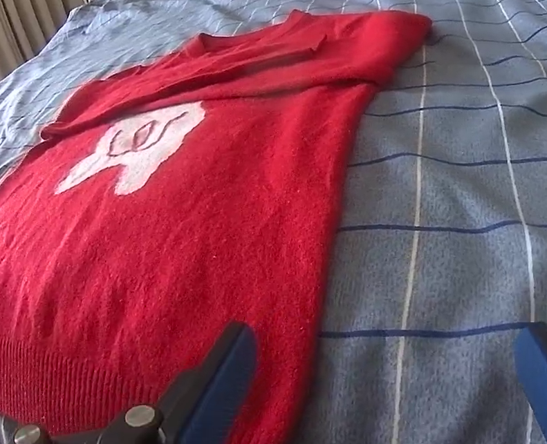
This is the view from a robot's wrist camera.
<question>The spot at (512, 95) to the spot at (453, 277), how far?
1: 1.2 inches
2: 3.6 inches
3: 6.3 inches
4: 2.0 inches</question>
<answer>3</answer>
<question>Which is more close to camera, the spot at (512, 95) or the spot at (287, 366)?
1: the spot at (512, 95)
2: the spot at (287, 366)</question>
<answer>2</answer>
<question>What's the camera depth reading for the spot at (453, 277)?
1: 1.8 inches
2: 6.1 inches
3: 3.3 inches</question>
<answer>2</answer>
